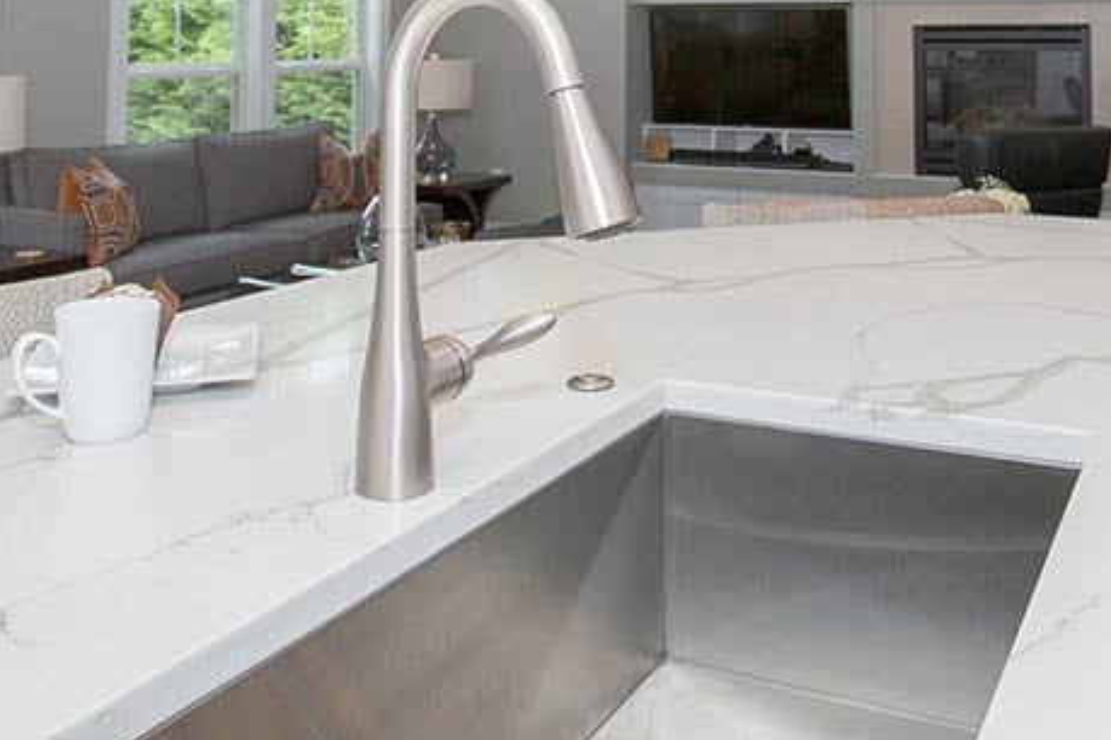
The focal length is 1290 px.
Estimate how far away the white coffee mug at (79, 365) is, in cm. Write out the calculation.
Edges: (117, 286), (117, 442)
True span ≈ 13.2 cm
Span in pixels = 442 − 286 = 156 px
Depth = focal length × true span / span in pixels = 1290 × 13.2 / 156 = 109.2 cm
